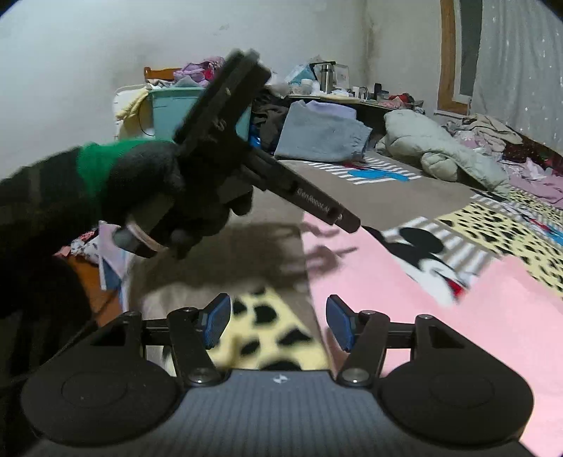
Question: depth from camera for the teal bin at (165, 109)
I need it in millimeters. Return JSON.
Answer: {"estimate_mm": 987}

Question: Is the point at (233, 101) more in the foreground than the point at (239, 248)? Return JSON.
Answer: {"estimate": true}

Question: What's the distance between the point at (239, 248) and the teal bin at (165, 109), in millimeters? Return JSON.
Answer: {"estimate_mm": 1007}

